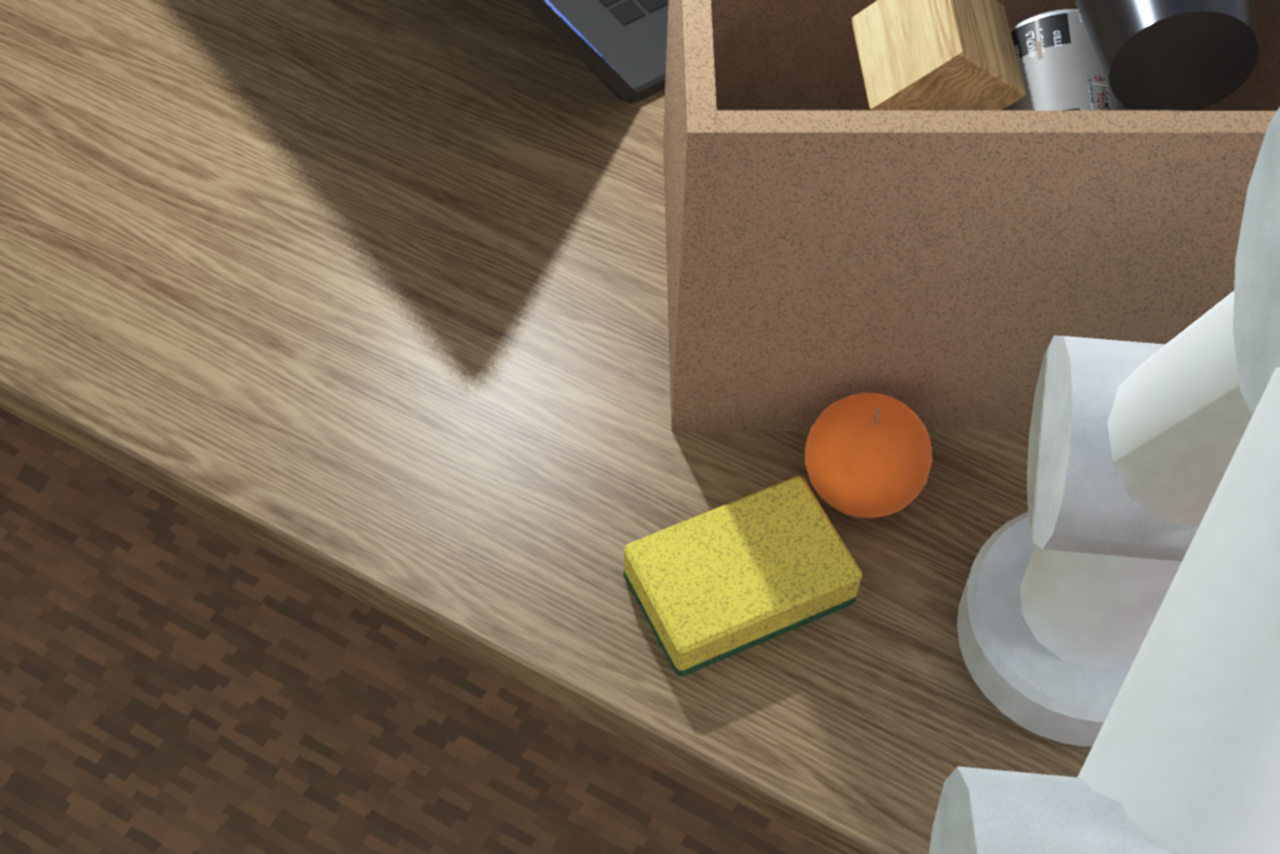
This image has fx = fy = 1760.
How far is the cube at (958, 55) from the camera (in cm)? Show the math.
Actual size ≈ 7.3 cm
Edges: (859, 55), (1015, 55)
Apparent size = 1015 − 859 = 156 px
Depth = focal length × actual size ÷ apparent size = 1760 × 7.3 ÷ 156 = 82.4 cm
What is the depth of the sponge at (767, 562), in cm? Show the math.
Actual size ≈ 10.0 cm
Edges: (644, 614), (837, 533)
Apparent size = √((837 − 644)² + (614 − 533)²) = 209 px
Depth = focal length × actual size ÷ apparent size = 1760 × 10.0 ÷ 209 = 84.2 cm
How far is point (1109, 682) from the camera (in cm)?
78.6
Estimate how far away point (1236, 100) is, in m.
0.894
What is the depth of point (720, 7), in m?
0.910
